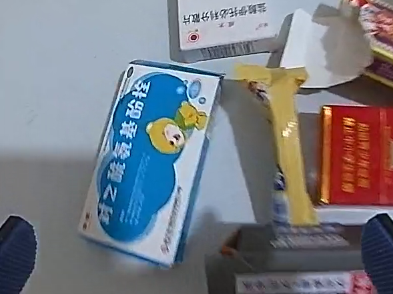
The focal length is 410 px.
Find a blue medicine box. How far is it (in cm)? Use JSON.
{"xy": [148, 162], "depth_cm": 22.8}
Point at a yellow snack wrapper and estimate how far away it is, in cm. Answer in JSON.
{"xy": [285, 142], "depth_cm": 19.9}
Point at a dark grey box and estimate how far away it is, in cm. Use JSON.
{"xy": [291, 289], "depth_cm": 17.7}
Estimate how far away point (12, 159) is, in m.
0.269
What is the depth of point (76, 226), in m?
0.245
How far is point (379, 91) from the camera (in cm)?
23.2
